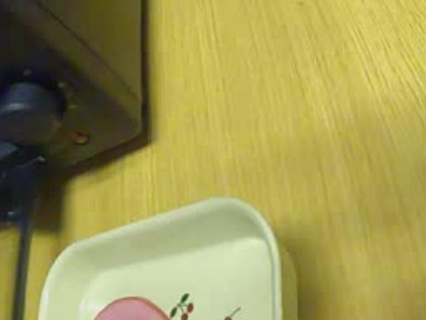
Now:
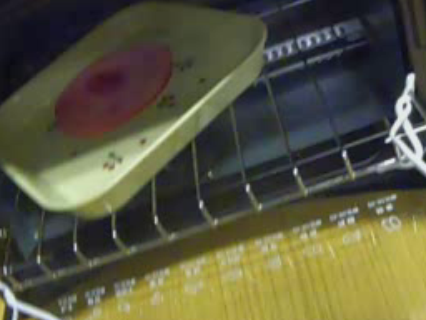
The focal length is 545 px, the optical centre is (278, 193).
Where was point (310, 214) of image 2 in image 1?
out of view
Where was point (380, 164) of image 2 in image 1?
out of view
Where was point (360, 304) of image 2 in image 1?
[2, 294]
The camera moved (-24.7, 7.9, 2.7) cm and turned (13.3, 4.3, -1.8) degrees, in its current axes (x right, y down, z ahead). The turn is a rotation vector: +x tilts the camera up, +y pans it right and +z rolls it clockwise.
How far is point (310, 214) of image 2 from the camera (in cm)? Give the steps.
Match in image 1: out of view, so can't triangulate
Depth: about 30.2 cm
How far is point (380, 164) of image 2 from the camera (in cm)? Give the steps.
Match in image 1: out of view, so can't triangulate
Depth: about 23.7 cm
